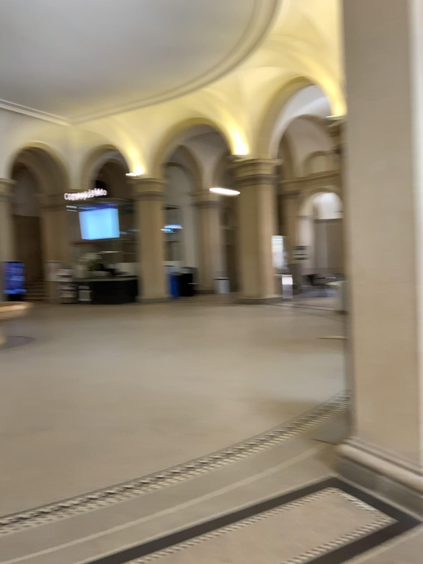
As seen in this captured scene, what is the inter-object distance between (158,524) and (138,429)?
5.19 ft

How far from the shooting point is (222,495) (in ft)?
9.85

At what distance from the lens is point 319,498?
2.92 m

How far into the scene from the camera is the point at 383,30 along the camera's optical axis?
2795 mm

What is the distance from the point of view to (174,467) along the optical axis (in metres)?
3.46

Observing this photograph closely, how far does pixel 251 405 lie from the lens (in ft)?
15.6

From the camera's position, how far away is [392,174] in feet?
9.22

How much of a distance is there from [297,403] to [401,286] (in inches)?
91.5

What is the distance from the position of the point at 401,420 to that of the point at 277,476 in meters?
0.94

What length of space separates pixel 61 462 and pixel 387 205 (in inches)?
118

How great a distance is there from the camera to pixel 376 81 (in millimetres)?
2859

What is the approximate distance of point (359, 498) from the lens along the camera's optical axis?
2.90 metres

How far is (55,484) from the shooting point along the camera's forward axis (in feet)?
10.7

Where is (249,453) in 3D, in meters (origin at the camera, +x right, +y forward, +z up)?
(0.28, 3.62, -1.33)

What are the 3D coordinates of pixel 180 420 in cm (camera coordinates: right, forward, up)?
(-30, 444, -133)

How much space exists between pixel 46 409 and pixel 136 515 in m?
2.42

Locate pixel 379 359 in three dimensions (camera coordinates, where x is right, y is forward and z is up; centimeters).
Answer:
(106, 298, -50)
